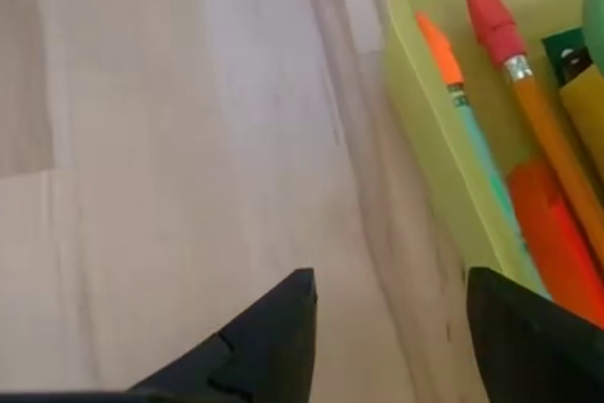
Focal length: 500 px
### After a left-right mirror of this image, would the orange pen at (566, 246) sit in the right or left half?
left

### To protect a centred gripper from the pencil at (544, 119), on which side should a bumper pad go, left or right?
right

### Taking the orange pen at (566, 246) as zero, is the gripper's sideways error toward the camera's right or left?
left

